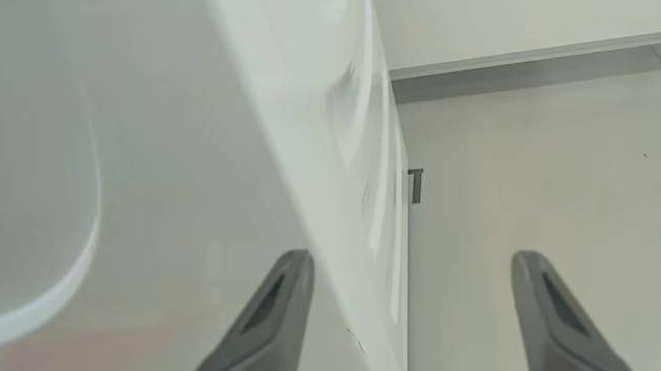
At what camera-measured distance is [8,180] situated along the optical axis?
0.931 ft

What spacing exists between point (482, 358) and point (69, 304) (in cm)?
35.9

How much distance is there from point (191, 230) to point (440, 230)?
43.0 centimetres

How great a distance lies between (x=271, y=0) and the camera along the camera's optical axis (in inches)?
10.34

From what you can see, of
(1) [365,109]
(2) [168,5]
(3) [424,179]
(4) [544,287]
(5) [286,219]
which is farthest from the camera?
(3) [424,179]

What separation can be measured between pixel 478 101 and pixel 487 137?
0.114 m

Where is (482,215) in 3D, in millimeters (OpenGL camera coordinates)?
(197, -37, -642)

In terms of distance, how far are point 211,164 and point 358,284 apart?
145 mm

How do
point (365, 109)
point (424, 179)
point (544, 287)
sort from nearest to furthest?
point (544, 287) < point (365, 109) < point (424, 179)

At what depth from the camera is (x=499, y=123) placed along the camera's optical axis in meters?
0.803

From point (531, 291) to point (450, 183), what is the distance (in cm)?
63.4

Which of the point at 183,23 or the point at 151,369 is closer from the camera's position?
the point at 183,23

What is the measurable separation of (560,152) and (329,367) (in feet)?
1.704

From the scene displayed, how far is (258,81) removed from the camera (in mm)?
225

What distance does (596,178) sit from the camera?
2.087 ft

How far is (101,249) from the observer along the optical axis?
11.03 inches

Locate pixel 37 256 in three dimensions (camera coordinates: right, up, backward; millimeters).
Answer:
(-172, -43, -315)

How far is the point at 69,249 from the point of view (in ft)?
1.004

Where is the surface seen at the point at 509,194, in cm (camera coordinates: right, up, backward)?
(23.9, -1.1, -66.2)

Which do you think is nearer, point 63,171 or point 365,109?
point 63,171

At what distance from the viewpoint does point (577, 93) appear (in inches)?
32.00

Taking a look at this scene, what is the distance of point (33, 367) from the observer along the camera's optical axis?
35.6cm

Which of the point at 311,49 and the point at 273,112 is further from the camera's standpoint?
the point at 311,49
